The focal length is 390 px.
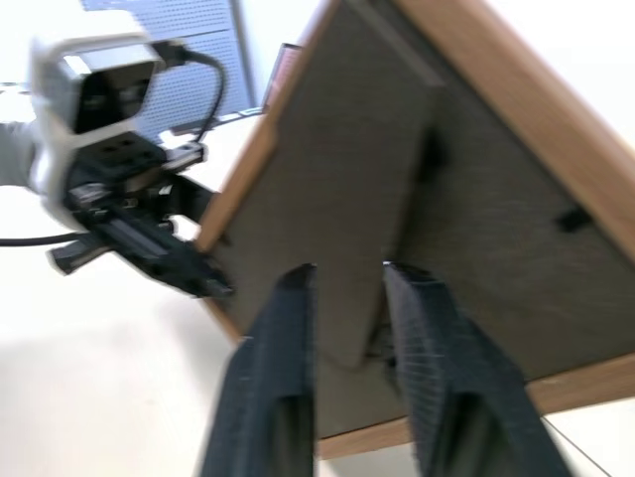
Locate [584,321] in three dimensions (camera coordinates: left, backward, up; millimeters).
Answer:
(-63, -90, -19)

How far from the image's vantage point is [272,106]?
12.6cm

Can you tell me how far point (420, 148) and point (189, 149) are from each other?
0.558 feet

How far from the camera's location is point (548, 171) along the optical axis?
0.08 meters

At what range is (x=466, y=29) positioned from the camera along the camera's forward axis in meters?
0.08

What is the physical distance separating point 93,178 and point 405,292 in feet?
0.55

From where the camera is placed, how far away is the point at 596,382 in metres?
0.09

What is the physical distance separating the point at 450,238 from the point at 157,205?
0.537 feet

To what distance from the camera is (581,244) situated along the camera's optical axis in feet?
0.27

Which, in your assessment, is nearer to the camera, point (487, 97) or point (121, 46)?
point (487, 97)

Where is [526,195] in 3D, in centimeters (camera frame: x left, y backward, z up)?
(-4.7, -8.6, 0.9)

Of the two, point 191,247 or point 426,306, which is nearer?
point 426,306

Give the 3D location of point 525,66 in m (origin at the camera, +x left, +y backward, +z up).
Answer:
(-0.042, -0.078, 0.034)

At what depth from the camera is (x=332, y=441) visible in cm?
17.1

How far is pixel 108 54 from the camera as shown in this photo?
16.6 centimetres

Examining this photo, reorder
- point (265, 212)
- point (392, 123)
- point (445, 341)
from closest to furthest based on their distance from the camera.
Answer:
point (445, 341) < point (392, 123) < point (265, 212)

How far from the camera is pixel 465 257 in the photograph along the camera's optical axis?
4.00 inches

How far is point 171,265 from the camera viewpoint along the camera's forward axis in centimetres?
17.3

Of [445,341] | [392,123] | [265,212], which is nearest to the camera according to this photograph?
[445,341]

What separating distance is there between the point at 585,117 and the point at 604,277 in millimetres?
34

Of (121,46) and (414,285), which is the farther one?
(121,46)

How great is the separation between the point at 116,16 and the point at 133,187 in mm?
77
